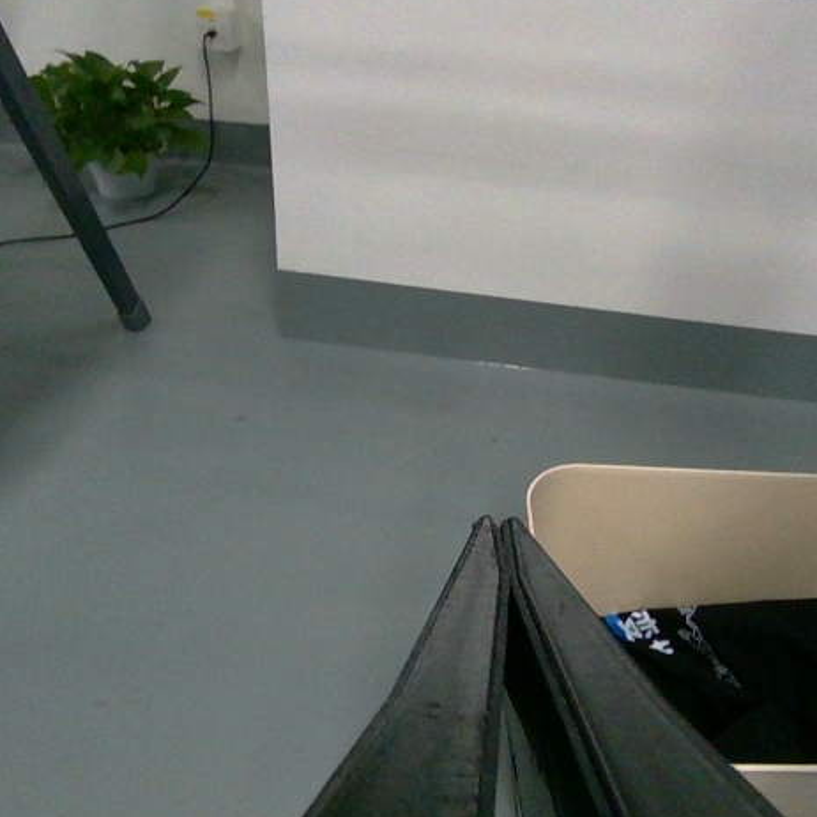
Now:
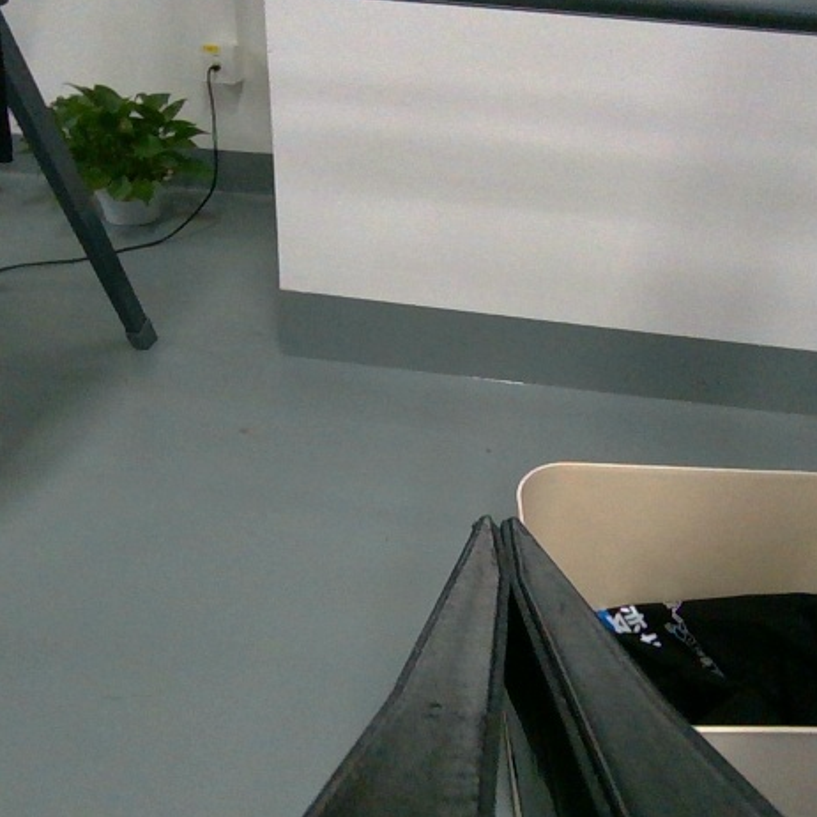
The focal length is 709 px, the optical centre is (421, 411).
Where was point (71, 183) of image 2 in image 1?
[56, 157]
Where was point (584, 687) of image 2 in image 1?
on the gripper
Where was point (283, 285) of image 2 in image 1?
[281, 265]
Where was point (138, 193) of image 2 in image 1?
[132, 166]
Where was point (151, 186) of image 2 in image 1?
[145, 159]
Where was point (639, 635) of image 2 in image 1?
[650, 641]
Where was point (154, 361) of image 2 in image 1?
[148, 344]
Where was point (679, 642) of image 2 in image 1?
[693, 650]
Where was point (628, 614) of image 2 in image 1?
[640, 619]
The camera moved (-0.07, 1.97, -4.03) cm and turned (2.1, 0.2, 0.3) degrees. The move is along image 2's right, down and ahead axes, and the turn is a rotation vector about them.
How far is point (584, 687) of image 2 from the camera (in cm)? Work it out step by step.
Match in image 1: it moves with the camera, so can't triangulate
Depth by eye ≈ 6.8 cm
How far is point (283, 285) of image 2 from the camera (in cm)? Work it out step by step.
Match in image 1: (281, 265)
Lens distortion: small
Corrected for the turn = (281, 265) rotated by (-2.1, -0.2, -0.3) degrees = (279, 293)
Disparity in y = 293 − 285 = 8 px, too small to triangulate
Depth by eye ≈ 115.0 cm
